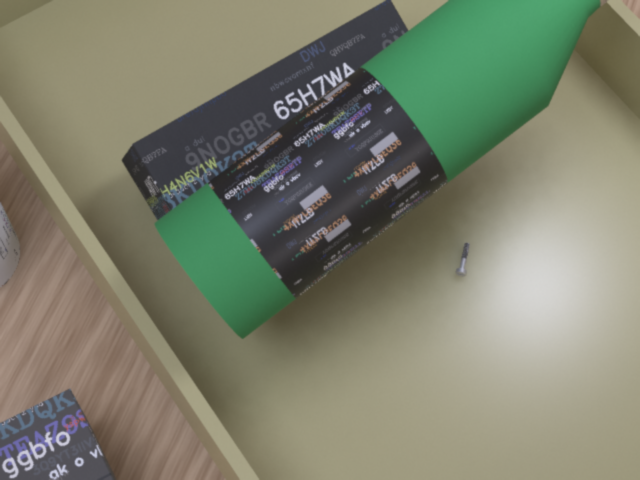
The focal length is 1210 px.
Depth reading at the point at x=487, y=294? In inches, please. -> The depth is 32.2 in.
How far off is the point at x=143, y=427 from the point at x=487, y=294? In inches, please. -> ~9.7 in
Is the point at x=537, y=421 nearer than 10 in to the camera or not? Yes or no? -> No
